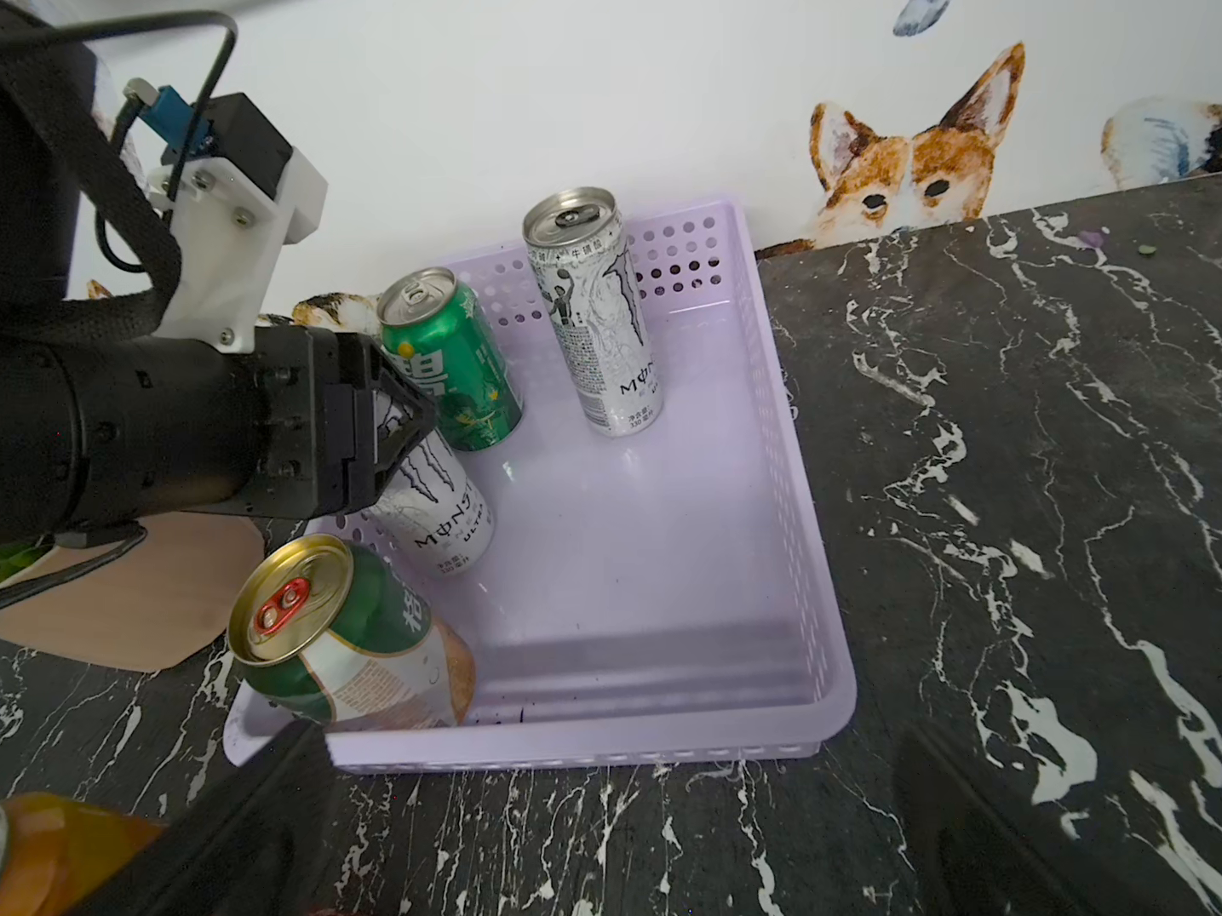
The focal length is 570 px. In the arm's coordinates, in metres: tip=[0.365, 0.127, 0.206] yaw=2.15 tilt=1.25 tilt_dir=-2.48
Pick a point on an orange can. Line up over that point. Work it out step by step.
Orange can: pixel (4, 862)
Spot straight below the gripper: (734, 909)
Gap right in the picture ≈ -0.240 m
Gap up in the picture ≈ 0.004 m
Picture right, in the arm's axes = (cos(yaw), sin(yaw)) = (cos(2.15), sin(2.15)) = (-0.547, 0.837)
Picture up, in the arm's axes = (-sin(yaw), cos(yaw)) = (-0.837, -0.547)
Move = gap right * picture right + gap up * picture up = -0.240 * (-0.547, 0.837) + 0.004 * (-0.837, -0.547) = (0.128, -0.203) m
Target = tip + move = (0.365, 0.127) + (0.128, -0.203) = (0.493, -0.076) m
Distance to move = sqrt(0.128^2 + (-0.203)^2) = 0.240 m
Lined up before the move (within 0.02 m)? 0.240 >= 0.02, so no
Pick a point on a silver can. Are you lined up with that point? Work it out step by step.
Silver can: pixel (572, 227)
Spot straight below the gripper: (734, 909)
Gap right in the picture ≈ -0.037 m
Gap up in the picture ≈ 0.257 m
Picture right, in the arm's axes = (cos(yaw), sin(yaw)) = (cos(2.15), sin(2.15)) = (-0.547, 0.837)
Picture up, in the arm's axes = (-sin(yaw), cos(yaw)) = (-0.837, -0.547)
Move = gap right * picture right + gap up * picture up = -0.037 * (-0.547, 0.837) + 0.257 * (-0.837, -0.547) = (-0.195, -0.172) m
Target = tip + move = (0.365, 0.127) + (-0.195, -0.172) = (0.170, -0.045) m
Distance to move = sqrt((-0.195)^2 + (-0.172)^2) = 0.260 m
Lined up (within 0.02 m)? 0.260 >= 0.02, so no
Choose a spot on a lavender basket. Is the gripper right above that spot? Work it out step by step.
Lavender basket: pixel (646, 617)
Spot straight below the gripper: (734, 909)
Gap right in the picture ≈ -0.031 m
Gap up in the picture ≈ 0.118 m
Picture right, in the arm's axes = (cos(yaw), sin(yaw)) = (cos(2.15), sin(2.15)) = (-0.547, 0.837)
Picture up, in the arm's axes = (-sin(yaw), cos(yaw)) = (-0.837, -0.547)
Move = gap right * picture right + gap up * picture up = -0.031 * (-0.547, 0.837) + 0.118 * (-0.837, -0.547) = (-0.082, -0.090) m
Target = tip + move = (0.365, 0.127) + (-0.082, -0.090) = (0.283, 0.037) m
Distance to move = sqrt((-0.082)^2 + (-0.090)^2) = 0.122 m
Lined up (within 0.02 m)? 0.122 >= 0.02, so no
